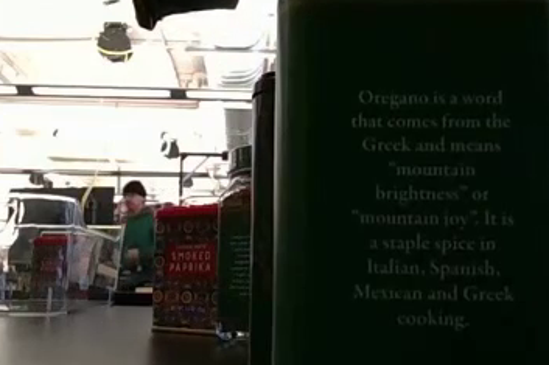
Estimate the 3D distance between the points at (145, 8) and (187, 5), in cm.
4.4
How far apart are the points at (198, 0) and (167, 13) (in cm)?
3.4
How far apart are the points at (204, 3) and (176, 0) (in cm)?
2.5
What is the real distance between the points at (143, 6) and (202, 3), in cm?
6.0
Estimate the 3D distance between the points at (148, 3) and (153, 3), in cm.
0.6
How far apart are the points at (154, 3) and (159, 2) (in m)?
0.019
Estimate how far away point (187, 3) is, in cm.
46.3
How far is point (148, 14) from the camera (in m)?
0.482
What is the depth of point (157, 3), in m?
0.462
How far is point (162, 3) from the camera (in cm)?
46.2
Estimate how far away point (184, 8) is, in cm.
47.0
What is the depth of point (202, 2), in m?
0.461
